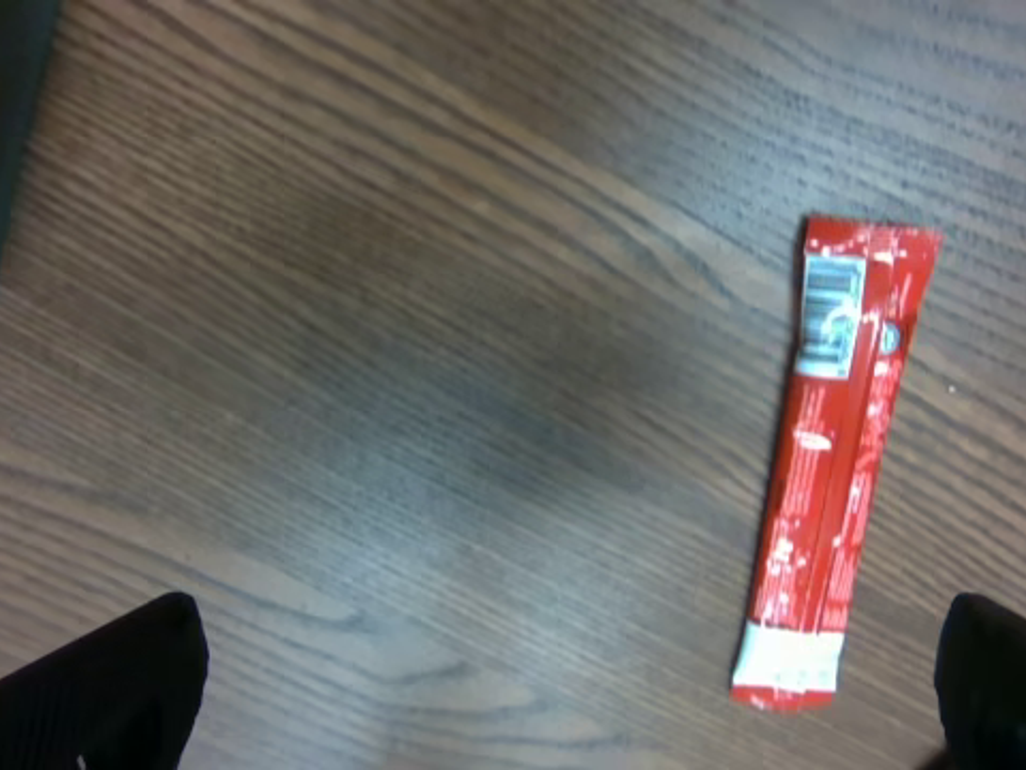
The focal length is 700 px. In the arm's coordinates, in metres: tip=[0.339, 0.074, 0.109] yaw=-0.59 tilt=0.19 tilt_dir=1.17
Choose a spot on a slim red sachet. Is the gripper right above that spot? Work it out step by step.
Slim red sachet: at (868, 259)
Where the gripper would land: (573, 394)
Offset right in the picture ≈ 0.080 m
Offset up in the picture ≈ 0.041 m
Picture right, in the arm's axes = (cos(yaw), sin(yaw)) = (cos(-0.59), sin(-0.59)) = (0.831, -0.556)
Picture up, in the arm's axes = (-sin(yaw), cos(yaw)) = (0.556, 0.831)
Move = offset right × picture right + offset up × picture up = 0.080 × (0.831, -0.556) + 0.041 × (0.556, 0.831) = (0.089, -0.010) m
Goal = tip + move = (0.339, 0.074) + (0.089, -0.010) = (0.428, 0.064) m
Length of the move = √(0.089² + (-0.010)²) = 0.090 m
Lined up (within 0.02 m)? 0.090 ≥ 0.02, so no
